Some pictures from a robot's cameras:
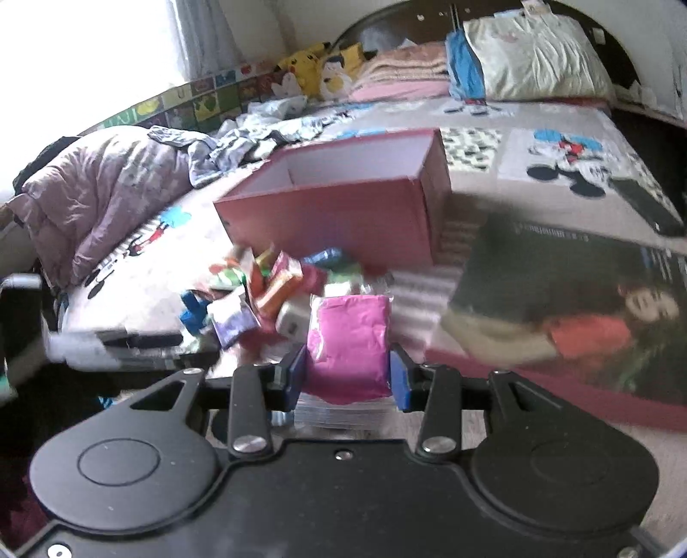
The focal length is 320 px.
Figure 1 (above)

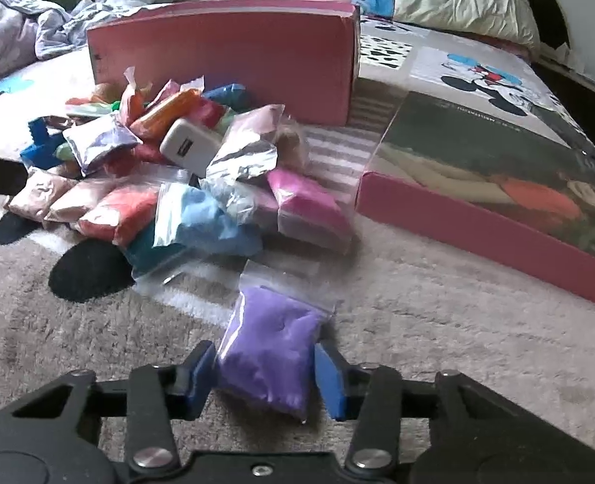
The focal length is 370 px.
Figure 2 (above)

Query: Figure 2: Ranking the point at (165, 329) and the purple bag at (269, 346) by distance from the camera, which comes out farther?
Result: the point at (165, 329)
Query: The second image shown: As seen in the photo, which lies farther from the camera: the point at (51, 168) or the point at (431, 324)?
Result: the point at (51, 168)
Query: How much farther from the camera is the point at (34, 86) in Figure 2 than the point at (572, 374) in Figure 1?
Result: 0.338 m
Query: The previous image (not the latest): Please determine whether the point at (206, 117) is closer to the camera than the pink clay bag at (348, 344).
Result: no
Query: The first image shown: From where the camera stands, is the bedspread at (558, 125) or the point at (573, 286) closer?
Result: the point at (573, 286)
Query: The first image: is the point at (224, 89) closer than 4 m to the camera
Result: yes
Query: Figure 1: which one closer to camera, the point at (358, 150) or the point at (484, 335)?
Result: the point at (484, 335)
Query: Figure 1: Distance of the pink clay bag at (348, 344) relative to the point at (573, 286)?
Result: 0.225 m
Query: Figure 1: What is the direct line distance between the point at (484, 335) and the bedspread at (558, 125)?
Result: 0.801 m
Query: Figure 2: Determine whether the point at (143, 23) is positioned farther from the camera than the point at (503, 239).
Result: yes
